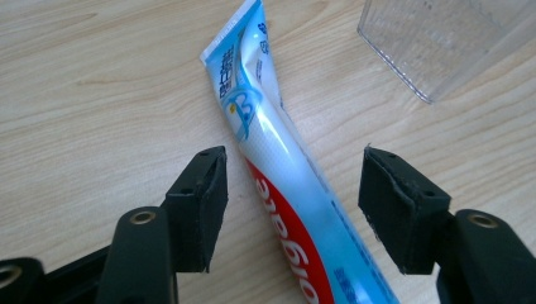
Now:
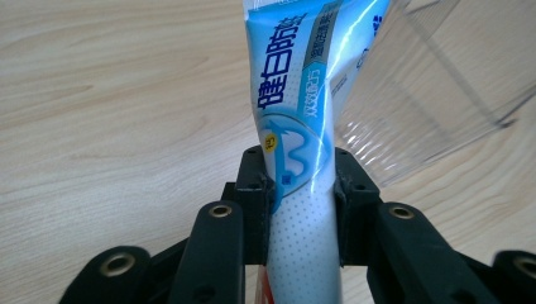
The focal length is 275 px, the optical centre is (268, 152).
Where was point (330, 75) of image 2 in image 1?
moved
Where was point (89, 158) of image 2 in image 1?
[95, 84]
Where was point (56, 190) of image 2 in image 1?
[63, 116]
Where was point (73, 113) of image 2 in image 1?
[79, 41]
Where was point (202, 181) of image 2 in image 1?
[213, 103]
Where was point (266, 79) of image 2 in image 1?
moved
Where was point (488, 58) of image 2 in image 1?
out of view
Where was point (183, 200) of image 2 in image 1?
[193, 122]
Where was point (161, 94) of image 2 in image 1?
[167, 17]
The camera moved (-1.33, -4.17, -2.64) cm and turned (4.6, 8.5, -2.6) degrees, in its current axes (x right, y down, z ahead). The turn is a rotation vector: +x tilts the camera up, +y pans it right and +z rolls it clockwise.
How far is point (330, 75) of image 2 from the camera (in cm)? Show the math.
Same point in image 1: it moved, so can't triangulate
Depth ≈ 8.2 cm
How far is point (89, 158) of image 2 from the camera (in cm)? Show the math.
Same point in image 1: (95, 84)
Lens distortion: small
Without the rotation = (95, 84) rotated by (-4.6, -8.5, 2.6) degrees = (39, 91)
Parallax in y = 91 - 158 = -67 px
Pixels from centre = 91 - 152 = -61 px
Depth = (focal length × move down - pixels from centre × move ahead) / parallax = (275 × (-4.17) - (-61) × (-2.64)) / (-67) = (-1146.75 - 161.04) / (-67) = -1307.79 / (-67) = 19.5 cm
